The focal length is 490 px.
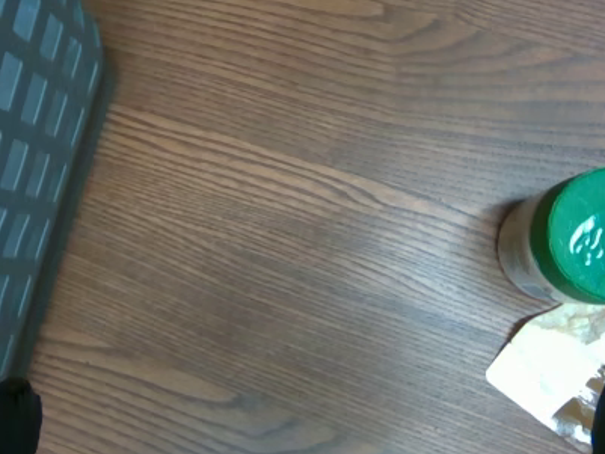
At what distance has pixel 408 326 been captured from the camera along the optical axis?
1.027 ft

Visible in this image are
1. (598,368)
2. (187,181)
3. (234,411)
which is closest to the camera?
(598,368)

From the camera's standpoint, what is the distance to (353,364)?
0.313 meters

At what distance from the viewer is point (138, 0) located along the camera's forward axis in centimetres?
36.3

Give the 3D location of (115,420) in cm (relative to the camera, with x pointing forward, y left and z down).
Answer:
(32.5, 12.6, 13.0)

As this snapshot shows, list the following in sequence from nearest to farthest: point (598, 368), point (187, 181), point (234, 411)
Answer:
point (598, 368) → point (234, 411) → point (187, 181)

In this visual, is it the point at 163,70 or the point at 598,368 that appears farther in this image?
the point at 163,70

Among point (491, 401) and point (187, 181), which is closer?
point (491, 401)

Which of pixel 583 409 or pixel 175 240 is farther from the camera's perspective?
pixel 175 240

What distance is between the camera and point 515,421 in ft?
0.980

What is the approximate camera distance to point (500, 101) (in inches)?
12.85

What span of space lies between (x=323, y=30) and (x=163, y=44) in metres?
0.116

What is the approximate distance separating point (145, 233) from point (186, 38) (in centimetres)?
14.4

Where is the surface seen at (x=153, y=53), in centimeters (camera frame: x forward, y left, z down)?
(35.6, 10.9, -12.6)

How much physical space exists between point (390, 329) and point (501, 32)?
21.4 cm

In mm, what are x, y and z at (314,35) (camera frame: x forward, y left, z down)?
(346, -8, -135)

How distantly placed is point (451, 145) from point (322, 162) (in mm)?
87

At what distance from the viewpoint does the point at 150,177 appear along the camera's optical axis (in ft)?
1.129

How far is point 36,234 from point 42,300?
7.0cm

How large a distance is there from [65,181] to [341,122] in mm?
183

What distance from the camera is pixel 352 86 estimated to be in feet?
1.109

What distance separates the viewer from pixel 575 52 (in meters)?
0.326

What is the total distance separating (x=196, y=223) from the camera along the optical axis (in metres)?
0.336
